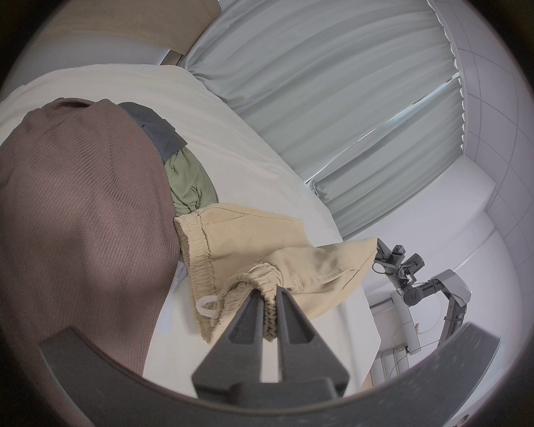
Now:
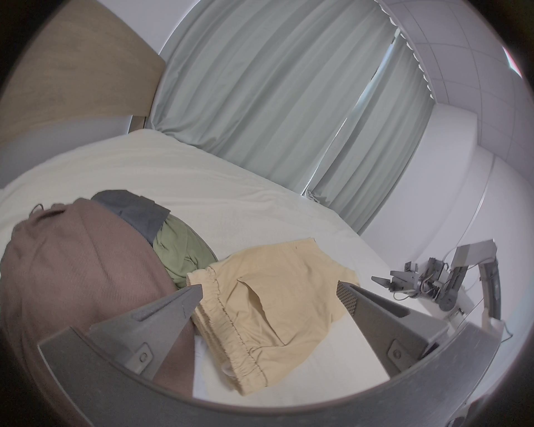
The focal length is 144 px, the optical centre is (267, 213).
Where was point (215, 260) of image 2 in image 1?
[216, 201]
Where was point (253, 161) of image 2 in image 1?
[271, 134]
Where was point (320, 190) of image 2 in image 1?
[324, 184]
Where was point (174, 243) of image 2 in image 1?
[185, 171]
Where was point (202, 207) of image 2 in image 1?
[214, 154]
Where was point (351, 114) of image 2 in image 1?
[381, 127]
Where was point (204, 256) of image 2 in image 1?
[208, 193]
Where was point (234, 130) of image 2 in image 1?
[265, 97]
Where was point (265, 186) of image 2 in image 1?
[275, 160]
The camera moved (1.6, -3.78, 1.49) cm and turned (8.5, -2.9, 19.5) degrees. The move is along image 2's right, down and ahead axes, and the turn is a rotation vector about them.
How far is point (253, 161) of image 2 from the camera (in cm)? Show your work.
Match in image 1: (271, 134)
Lens distortion: too large to triangulate
Depth ≈ 112.0 cm
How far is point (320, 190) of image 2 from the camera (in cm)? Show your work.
Match in image 1: (324, 184)
Lens distortion: small
Corrected for the turn = (324, 184) rotated by (-8.5, 2.9, -19.5) degrees = (321, 187)
Shift in y = 187 - 190 = -3 px, too small to triangulate
Depth ≈ 142.2 cm
